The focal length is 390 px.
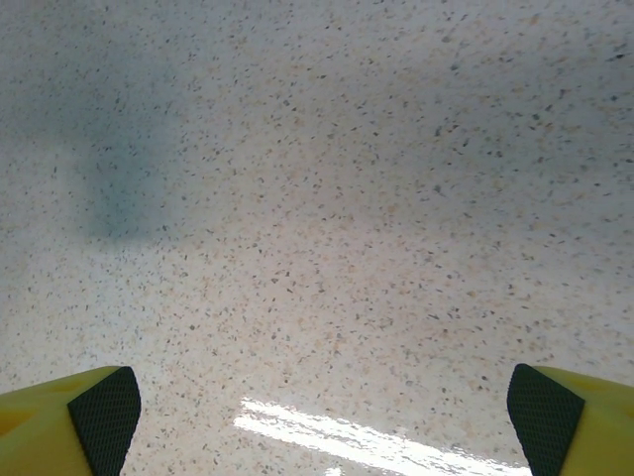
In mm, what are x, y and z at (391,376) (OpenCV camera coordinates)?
(40, 73, 212)

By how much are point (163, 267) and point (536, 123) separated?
9.78 inches

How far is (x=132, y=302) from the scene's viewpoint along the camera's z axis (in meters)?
0.29

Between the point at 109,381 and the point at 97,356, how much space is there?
25.4 centimetres

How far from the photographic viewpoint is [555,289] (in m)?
0.19

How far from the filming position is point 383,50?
0.746 feet

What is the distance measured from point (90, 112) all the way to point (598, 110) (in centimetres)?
35.4

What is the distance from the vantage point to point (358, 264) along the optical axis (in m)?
0.22

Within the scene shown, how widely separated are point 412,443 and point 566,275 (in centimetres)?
11.6

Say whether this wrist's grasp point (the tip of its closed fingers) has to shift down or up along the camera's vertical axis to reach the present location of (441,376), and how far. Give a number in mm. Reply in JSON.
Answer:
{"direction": "down", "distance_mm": 36}

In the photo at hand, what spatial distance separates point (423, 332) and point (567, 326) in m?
0.07

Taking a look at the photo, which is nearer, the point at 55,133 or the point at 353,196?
the point at 353,196

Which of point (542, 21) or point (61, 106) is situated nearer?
point (542, 21)

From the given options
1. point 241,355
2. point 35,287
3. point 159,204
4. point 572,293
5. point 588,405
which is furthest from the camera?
point 35,287

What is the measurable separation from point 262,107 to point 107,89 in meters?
0.15

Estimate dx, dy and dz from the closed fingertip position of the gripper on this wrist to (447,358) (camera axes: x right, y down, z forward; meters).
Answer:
(0.066, 0.026, 0.109)

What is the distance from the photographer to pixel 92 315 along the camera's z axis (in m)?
0.30

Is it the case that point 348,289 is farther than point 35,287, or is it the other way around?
point 35,287

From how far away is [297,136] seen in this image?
24.5 centimetres

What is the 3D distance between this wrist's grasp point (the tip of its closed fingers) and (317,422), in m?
0.15

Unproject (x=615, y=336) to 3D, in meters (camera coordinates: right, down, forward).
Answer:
(0.136, 0.043, 0.175)

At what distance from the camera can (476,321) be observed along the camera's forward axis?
19.8cm

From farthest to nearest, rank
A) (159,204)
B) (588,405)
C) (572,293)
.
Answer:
(159,204) → (572,293) → (588,405)

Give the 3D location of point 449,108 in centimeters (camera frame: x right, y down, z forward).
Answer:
(7.1, -7.3, 21.1)

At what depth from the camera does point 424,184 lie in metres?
0.21

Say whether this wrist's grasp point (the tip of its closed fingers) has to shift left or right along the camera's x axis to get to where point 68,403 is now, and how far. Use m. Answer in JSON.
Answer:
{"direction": "left", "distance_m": 0.047}

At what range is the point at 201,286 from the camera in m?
0.26
